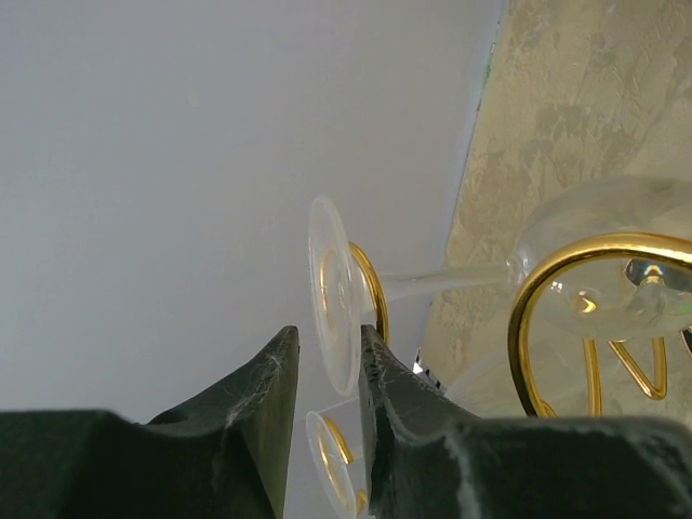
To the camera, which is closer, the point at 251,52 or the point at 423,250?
the point at 251,52

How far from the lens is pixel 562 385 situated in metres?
0.45

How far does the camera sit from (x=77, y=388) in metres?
0.45

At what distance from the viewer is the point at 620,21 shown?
32.6 centimetres

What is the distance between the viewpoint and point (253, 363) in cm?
10.5

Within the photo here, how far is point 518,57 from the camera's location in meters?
0.41

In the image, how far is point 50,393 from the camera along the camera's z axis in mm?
439

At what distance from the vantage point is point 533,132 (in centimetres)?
41.7

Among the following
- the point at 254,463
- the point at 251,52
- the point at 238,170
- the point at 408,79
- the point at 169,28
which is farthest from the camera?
the point at 408,79

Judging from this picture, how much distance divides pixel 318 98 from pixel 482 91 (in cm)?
19.1

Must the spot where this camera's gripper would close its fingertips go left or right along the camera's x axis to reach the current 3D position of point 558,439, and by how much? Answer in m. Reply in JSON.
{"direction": "right", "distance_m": 0.024}

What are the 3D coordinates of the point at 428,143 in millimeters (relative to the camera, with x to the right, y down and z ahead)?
(90, -140, 489)

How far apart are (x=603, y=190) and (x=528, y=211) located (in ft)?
0.29

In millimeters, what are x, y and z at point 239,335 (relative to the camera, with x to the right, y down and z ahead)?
(-138, 89, 518)

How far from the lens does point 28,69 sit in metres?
0.29

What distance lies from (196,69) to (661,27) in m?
0.35

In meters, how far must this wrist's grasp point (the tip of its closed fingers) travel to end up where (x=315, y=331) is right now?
0.43

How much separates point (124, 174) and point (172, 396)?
0.29 m

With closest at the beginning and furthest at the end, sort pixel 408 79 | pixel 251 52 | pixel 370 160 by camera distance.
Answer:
pixel 251 52
pixel 408 79
pixel 370 160

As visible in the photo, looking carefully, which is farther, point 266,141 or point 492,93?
point 492,93

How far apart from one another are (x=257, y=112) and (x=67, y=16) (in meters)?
0.15

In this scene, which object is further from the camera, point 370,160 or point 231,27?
point 370,160

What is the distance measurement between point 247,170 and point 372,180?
5.73 inches

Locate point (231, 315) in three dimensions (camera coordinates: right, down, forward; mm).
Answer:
(-141, 61, 495)

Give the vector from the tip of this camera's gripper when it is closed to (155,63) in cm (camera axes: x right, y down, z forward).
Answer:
(-14.5, -18.1, 17.7)

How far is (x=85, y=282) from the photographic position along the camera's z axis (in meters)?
0.40

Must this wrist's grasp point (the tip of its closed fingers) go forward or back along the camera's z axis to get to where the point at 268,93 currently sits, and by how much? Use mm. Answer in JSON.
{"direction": "forward", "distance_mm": 228}
